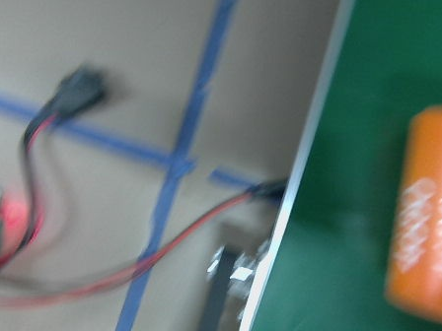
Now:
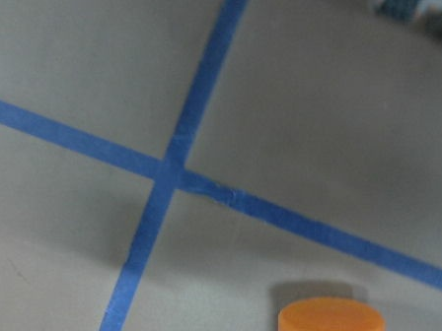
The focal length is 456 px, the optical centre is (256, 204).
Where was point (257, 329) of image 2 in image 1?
out of view
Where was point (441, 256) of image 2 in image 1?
out of view
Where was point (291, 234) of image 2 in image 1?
out of view
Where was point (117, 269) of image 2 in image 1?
out of view
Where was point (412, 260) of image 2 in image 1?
out of view
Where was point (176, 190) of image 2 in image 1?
out of view
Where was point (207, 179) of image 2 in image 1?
out of view
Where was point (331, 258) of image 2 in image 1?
out of view
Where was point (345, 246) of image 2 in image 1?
out of view
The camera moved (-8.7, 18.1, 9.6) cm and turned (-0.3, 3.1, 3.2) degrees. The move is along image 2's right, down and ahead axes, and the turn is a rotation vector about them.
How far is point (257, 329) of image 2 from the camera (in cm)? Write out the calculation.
In image 1: out of view, so can't triangulate
Depth: about 22.6 cm
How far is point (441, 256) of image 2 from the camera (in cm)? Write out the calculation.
In image 1: out of view, so can't triangulate
Depth: about 22.0 cm
